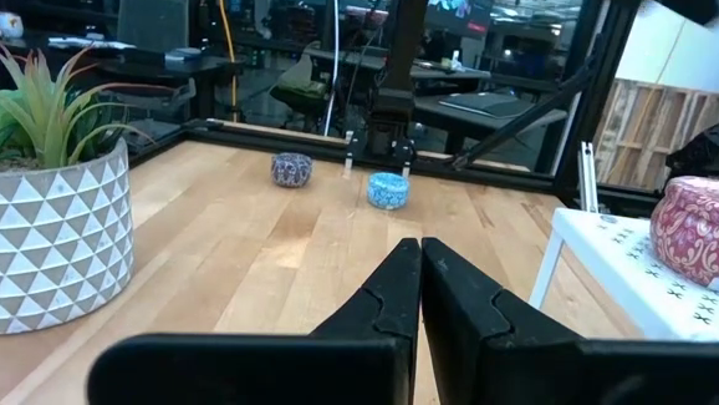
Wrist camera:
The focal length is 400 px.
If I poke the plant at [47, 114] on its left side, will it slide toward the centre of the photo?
yes
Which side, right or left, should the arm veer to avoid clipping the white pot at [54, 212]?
right
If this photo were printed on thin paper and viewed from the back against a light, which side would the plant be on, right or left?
right
